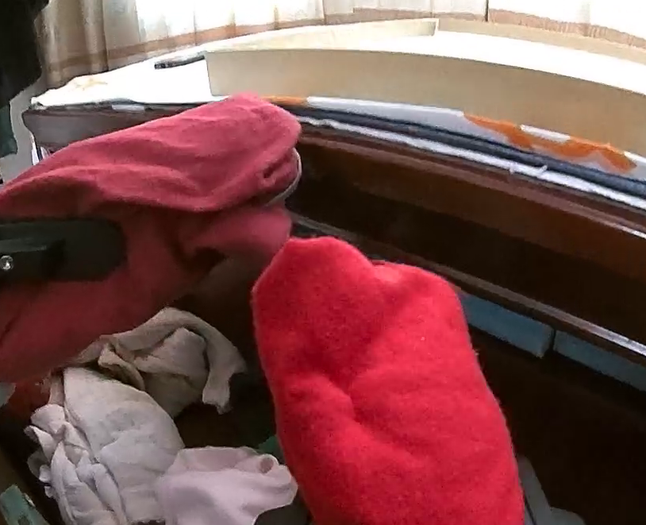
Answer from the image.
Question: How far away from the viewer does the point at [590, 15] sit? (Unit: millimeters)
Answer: ~561 millimeters

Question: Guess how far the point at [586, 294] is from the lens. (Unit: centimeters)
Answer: ~15.3 centimeters

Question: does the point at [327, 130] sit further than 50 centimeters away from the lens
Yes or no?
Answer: no

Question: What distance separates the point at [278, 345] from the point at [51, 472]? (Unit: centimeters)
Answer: ~20.7 centimeters

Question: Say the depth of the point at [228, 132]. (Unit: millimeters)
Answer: ~148 millimeters

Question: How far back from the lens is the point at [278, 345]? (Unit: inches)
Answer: ~3.6 inches

